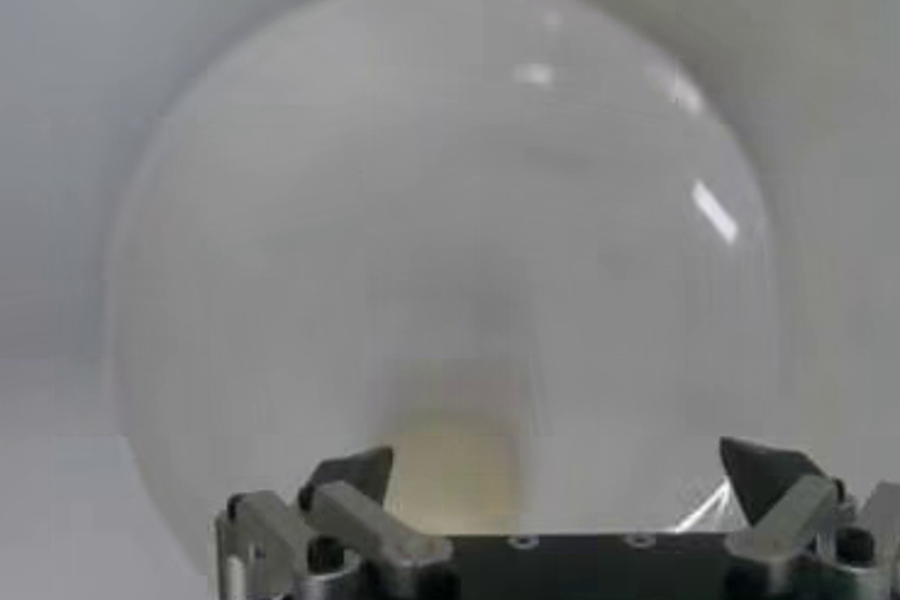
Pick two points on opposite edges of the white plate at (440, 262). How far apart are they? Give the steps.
Actual size ≈ 30.4 cm
Edge pixels: (108, 279), (770, 235)
Size in the image = √((770 − 108)² + (279 − 235)²) = 663 px
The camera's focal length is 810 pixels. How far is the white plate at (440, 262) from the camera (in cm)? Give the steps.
Depth = focal length × actual size / size in the image = 810 × 30.4 / 663 = 37.1 cm
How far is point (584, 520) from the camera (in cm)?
40.1
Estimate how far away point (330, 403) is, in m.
0.363
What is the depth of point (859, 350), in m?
0.453
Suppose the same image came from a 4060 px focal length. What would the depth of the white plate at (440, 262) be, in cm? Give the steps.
Depth = focal length × actual size / size in the image = 4060 × 30.4 / 663 = 186.2 cm
